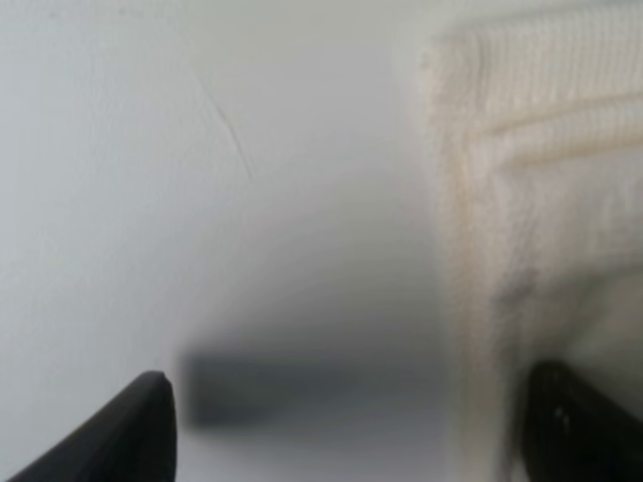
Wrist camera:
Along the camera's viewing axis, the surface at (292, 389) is 116 millimetres out.
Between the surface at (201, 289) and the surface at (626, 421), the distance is 70 millimetres.
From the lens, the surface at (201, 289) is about 110 millimetres away.
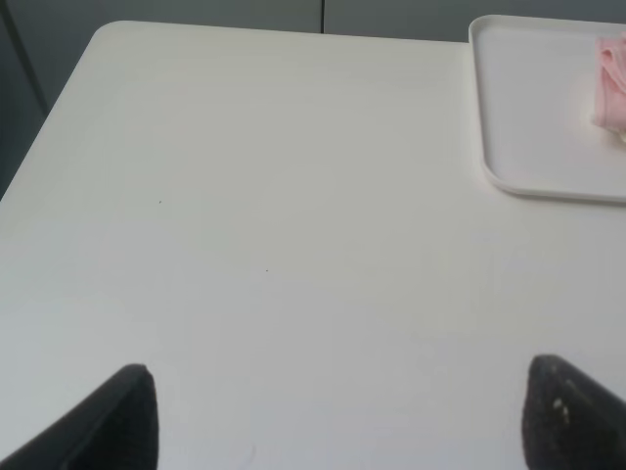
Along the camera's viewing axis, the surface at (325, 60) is 617 millimetres out.
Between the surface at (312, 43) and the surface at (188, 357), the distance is 380 millimetres.
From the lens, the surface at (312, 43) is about 635 millimetres away.
